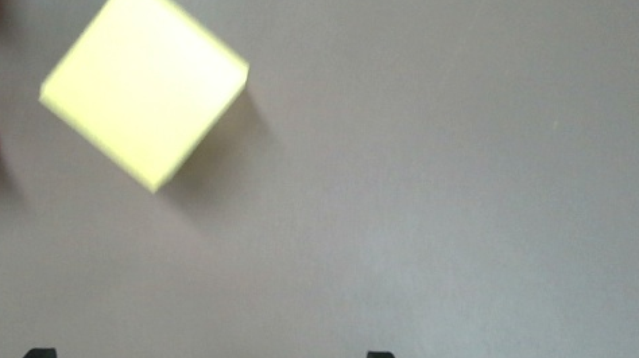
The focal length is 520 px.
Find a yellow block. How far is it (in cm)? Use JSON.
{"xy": [146, 82], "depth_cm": 20.6}
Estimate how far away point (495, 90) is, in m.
0.272
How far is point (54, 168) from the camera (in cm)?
27.0
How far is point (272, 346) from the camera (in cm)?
28.3
